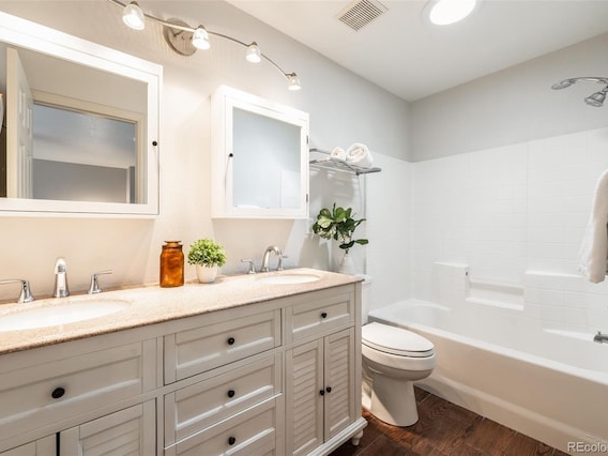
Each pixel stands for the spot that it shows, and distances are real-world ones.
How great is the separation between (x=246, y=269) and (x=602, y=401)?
1937mm

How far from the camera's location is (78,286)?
3.73 feet

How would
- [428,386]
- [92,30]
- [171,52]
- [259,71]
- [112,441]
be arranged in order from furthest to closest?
[428,386], [259,71], [171,52], [92,30], [112,441]

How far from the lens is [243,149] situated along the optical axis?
156cm

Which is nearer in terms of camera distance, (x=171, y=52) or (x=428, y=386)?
(x=171, y=52)

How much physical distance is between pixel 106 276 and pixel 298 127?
1.33 m

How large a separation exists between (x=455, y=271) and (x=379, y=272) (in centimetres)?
69

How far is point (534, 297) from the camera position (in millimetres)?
2167

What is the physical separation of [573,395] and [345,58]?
8.34 feet

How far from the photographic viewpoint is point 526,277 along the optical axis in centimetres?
221

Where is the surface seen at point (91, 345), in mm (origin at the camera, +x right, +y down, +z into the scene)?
(-576, 317, 729)

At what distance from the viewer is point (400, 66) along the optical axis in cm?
232

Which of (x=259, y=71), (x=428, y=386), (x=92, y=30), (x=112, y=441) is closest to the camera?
(x=112, y=441)

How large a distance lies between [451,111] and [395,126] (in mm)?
509

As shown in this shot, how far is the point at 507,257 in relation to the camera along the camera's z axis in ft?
7.71

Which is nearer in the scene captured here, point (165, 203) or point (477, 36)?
point (165, 203)

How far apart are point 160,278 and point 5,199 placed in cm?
60

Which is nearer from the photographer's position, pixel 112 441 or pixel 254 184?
pixel 112 441

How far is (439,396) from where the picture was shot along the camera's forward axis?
199cm

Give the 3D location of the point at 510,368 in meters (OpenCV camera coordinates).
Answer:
(1.23, 0.84, 1.70)

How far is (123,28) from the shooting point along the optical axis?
49.1 inches

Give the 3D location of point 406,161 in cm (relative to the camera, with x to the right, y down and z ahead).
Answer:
(106, -69, 292)

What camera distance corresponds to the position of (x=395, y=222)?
2.76 meters
